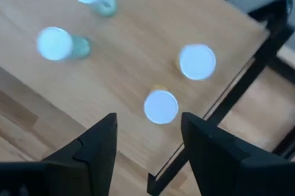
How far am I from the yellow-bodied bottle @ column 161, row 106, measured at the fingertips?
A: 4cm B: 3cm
A

